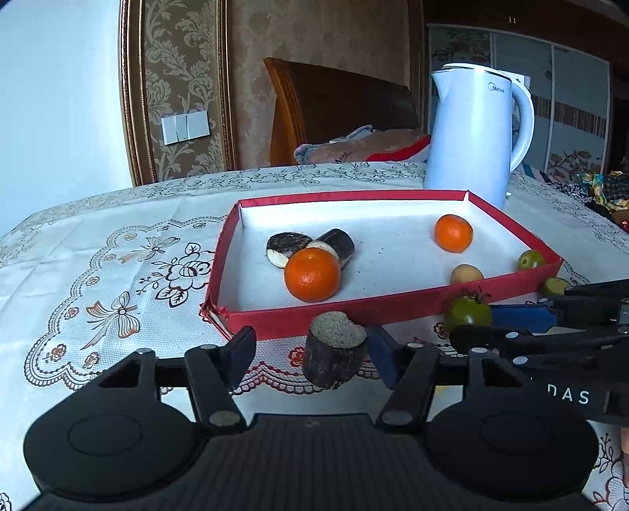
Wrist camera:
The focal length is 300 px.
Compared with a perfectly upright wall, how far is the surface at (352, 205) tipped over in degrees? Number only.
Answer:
18
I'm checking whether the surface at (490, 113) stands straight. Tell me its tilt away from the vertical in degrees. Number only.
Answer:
1
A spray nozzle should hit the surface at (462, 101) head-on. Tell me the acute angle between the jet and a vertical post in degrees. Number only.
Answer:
89
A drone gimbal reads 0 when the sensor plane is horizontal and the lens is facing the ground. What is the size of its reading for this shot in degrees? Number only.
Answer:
59
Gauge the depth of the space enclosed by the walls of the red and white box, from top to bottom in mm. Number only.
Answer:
31
